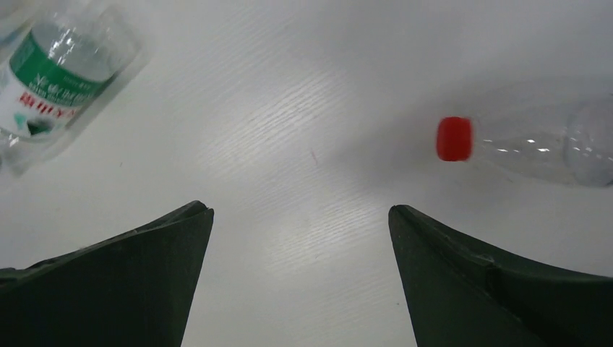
<question>Straight-line from the fingertips, is the red-capped bottle at (535, 141) further than 50 centimetres away? Return JSON.</question>
<answer>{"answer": false}</answer>
<question>Getting the red-capped bottle at (535, 141) to the green-labelled bottle at (58, 72) means moving it which way on screen, right or left? Return JSON.</question>
<answer>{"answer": "left"}</answer>
<question>With the green-labelled bottle at (58, 72) as the fixed target, is the red-capped bottle at (535, 141) moved down or up in the image? Return JSON.</question>
<answer>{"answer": "up"}</answer>
